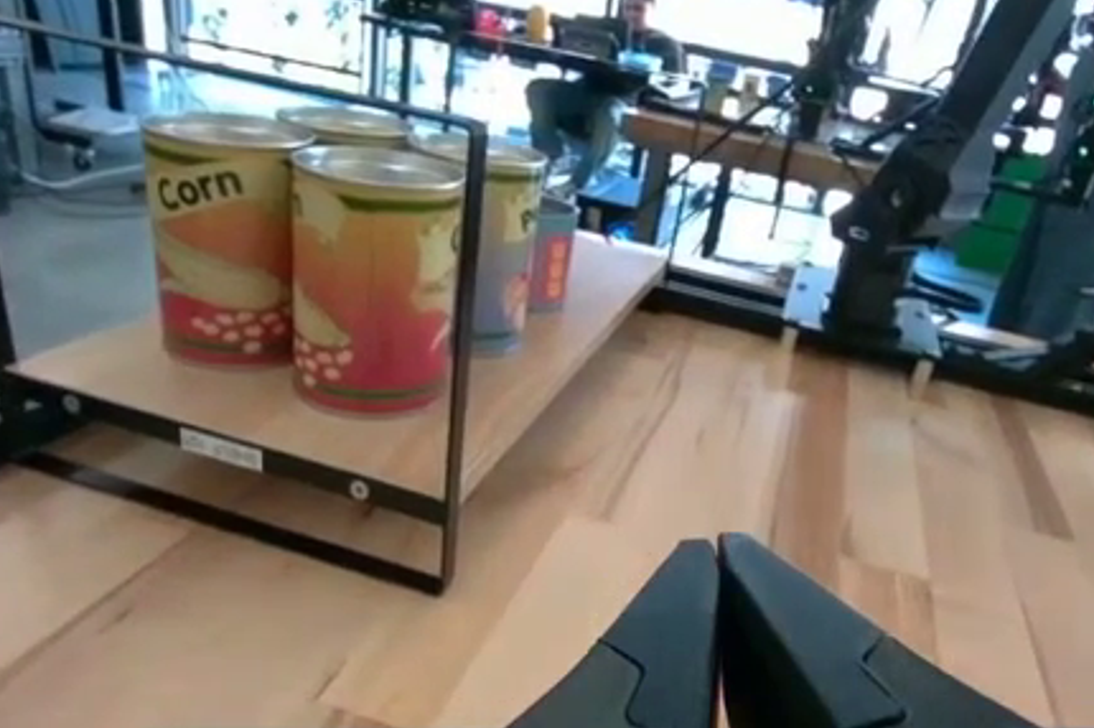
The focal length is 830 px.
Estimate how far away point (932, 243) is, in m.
0.615
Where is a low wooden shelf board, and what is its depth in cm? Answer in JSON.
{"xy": [240, 406], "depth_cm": 34.1}
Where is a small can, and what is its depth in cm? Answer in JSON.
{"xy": [217, 154], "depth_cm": 32.3}
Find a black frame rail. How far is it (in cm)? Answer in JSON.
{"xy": [44, 408], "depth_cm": 35.4}
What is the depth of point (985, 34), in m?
0.562
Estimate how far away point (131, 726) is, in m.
0.249
